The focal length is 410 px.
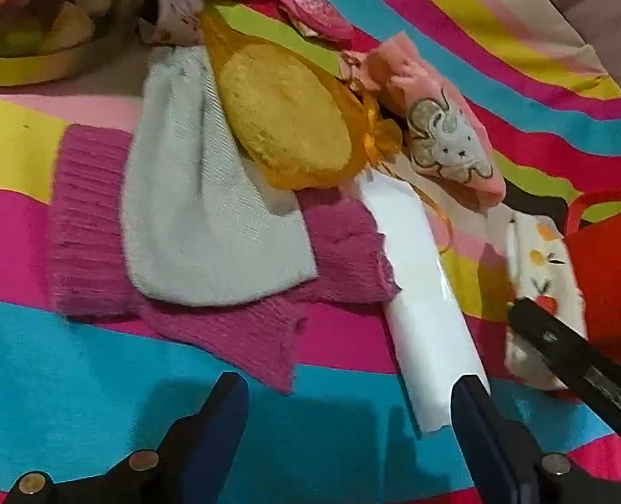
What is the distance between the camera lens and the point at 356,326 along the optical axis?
19.7 cm

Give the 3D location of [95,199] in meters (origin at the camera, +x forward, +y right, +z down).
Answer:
(0.132, -0.077, -0.019)

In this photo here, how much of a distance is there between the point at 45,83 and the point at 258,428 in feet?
0.614

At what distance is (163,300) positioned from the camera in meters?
0.140

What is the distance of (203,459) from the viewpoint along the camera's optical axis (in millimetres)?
81

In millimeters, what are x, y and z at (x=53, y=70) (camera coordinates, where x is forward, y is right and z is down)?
(154, -123, -86)

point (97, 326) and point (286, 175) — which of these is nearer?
point (97, 326)

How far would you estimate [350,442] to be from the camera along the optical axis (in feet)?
0.542

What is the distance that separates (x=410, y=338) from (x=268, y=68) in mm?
145

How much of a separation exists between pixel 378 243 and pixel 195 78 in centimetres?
11.6

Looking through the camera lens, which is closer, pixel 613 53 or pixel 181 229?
pixel 181 229

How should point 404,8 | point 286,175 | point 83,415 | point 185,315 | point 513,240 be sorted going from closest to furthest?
point 83,415 < point 185,315 < point 286,175 < point 513,240 < point 404,8

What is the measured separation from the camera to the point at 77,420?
0.374 feet

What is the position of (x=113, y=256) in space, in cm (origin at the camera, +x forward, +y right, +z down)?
(12.8, -6.7, 0.1)

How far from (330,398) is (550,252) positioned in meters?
0.162

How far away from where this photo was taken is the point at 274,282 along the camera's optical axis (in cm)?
16.6

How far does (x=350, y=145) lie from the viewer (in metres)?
0.211

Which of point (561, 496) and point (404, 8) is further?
point (404, 8)

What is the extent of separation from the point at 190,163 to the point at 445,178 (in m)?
0.214

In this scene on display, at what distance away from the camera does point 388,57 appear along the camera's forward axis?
248mm

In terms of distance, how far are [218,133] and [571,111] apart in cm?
54.8

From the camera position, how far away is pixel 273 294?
0.547 feet

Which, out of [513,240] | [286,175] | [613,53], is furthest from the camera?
[613,53]
